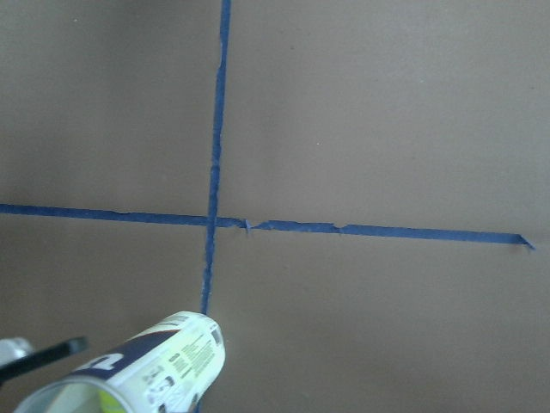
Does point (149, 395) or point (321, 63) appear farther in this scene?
point (321, 63)

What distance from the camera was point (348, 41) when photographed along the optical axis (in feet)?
1.357

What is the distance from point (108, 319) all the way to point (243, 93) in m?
0.275

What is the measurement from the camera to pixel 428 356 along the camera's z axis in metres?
0.385

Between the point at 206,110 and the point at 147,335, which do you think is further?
the point at 206,110

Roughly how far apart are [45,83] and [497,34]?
18.99 inches

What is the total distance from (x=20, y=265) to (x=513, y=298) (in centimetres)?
50.6

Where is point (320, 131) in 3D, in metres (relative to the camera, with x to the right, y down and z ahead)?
(0.045, -0.076, 0.409)

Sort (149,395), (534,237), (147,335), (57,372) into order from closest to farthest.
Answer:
(149,395) < (147,335) < (534,237) < (57,372)

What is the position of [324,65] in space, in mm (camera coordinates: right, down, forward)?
(50, -145, 414)

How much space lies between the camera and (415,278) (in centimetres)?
39.1

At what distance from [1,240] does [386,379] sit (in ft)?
1.405

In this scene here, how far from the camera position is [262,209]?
409 mm

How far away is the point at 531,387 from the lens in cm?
37.6

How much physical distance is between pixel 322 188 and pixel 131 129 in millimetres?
213

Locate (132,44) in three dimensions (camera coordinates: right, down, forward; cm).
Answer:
(-15.6, -17.5, 43.3)

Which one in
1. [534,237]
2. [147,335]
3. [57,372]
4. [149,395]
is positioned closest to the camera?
[149,395]

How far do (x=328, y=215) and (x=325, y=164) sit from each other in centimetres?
5.2

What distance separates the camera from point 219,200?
41.3cm

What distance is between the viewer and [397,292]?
39.2cm

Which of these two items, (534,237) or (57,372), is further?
(57,372)

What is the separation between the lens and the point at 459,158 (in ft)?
1.299

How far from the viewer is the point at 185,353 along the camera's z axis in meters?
0.310
